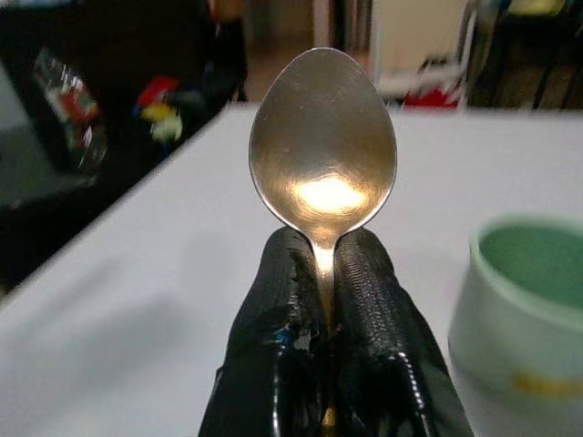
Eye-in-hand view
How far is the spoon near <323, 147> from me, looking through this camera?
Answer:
11.1 centimetres
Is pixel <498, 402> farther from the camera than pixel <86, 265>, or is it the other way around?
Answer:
pixel <86, 265>
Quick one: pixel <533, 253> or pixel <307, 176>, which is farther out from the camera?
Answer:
pixel <533, 253>
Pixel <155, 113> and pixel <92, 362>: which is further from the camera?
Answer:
pixel <155, 113>
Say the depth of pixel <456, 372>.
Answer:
22.2 centimetres
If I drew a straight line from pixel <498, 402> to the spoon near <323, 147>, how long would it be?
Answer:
18.7 centimetres
